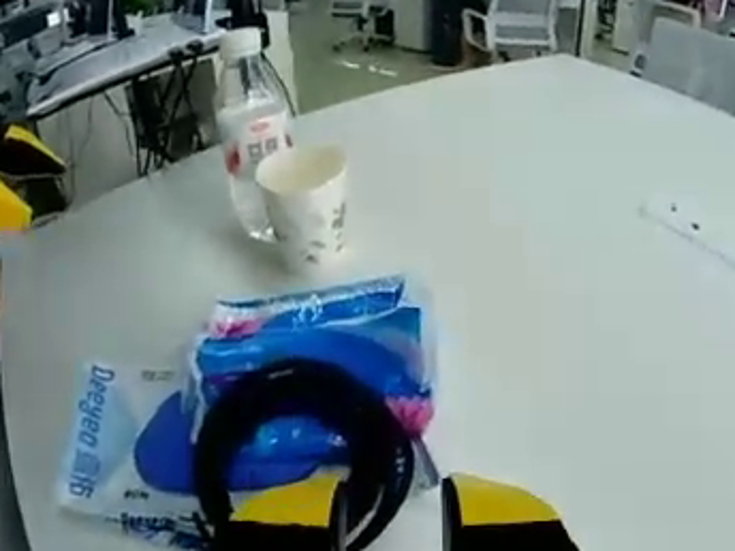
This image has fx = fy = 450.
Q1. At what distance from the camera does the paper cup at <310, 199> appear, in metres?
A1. 0.292

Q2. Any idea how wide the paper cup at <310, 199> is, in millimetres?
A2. 55

